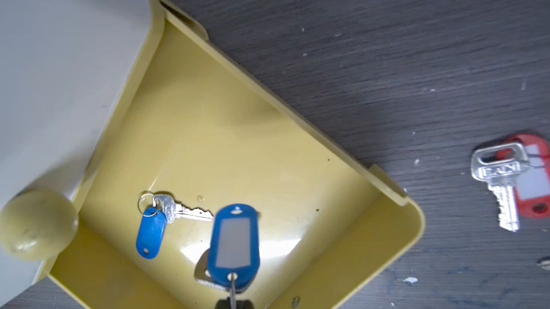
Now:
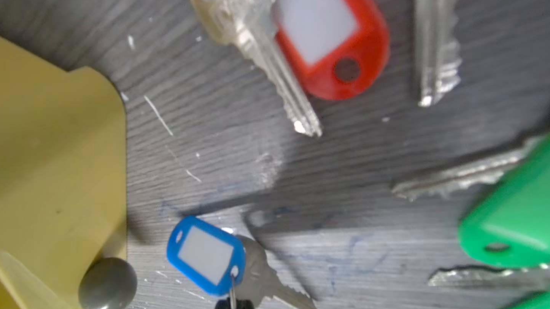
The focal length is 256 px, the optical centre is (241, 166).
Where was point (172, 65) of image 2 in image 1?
[437, 179]
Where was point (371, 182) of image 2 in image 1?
[527, 258]
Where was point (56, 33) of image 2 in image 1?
[362, 142]
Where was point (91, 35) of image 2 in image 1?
[389, 150]
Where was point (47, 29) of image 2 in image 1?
[356, 138]
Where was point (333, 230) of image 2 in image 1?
[493, 284]
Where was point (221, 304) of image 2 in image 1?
on the gripper
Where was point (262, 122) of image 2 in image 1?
[478, 218]
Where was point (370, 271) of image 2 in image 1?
out of view
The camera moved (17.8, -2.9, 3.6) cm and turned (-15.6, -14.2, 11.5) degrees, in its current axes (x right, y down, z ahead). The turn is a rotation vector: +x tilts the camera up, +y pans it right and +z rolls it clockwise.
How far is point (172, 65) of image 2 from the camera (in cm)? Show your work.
In image 1: (437, 179)
Lens distortion: small, but non-square pixels can throw off triangulation
Depth ≈ 8.4 cm
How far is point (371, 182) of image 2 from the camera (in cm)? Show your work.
In image 1: (527, 258)
Lens distortion: small
Corrected for the turn = (527, 258) rotated by (15.6, 14.2, -11.5) degrees = (723, 120)
Shift in x = 723 - 371 = 352 px
Pixels from centre = 723 - 241 = 482 px
Depth = (focal length · move right - pixels from centre · move ahead) / shift = (256 · 17.8 - 482 · 3.6) / 352 = (4556.8 - 1735.2) / 352 = 2821.6 / 352 = 8.0 cm
